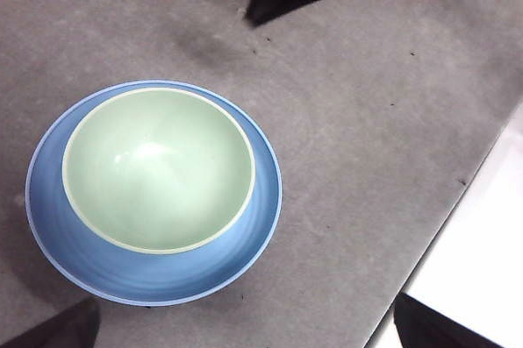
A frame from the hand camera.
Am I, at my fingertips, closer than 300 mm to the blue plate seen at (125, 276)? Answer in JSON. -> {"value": true}
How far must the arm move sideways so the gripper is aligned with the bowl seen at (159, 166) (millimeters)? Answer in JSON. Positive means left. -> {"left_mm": 78}
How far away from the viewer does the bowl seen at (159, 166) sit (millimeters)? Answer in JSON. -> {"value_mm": 344}
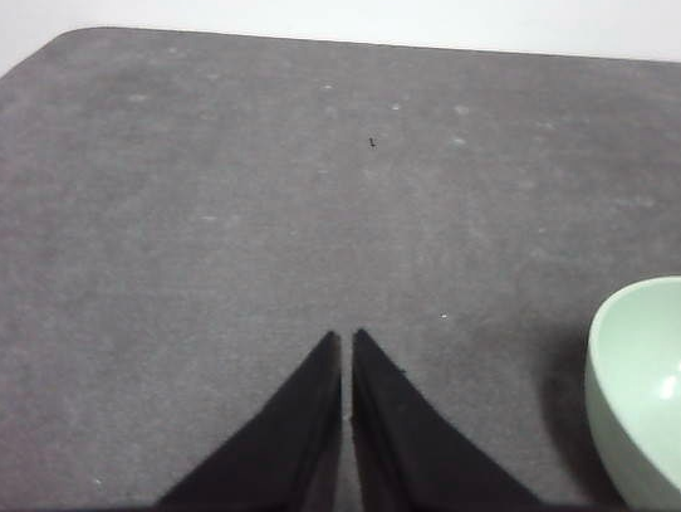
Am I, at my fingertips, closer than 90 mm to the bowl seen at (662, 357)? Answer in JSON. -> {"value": false}
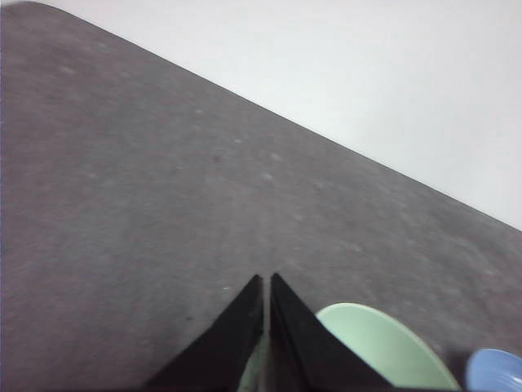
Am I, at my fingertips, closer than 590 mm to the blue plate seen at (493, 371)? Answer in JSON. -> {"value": true}
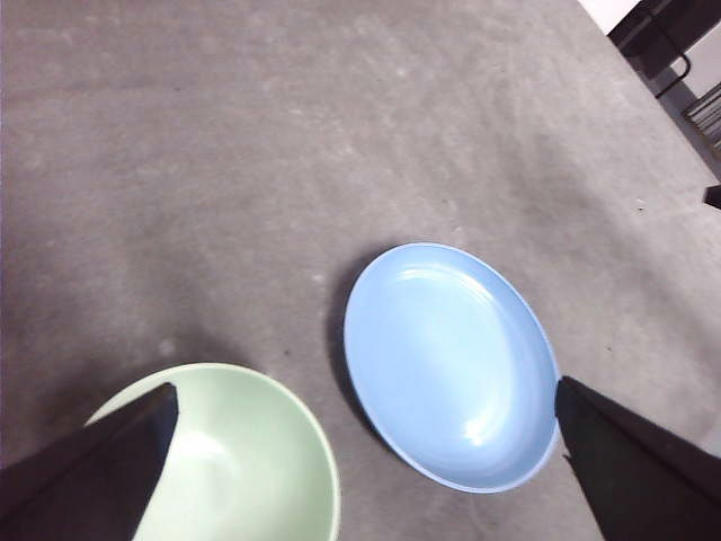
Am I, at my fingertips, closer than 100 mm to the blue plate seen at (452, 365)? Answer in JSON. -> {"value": false}
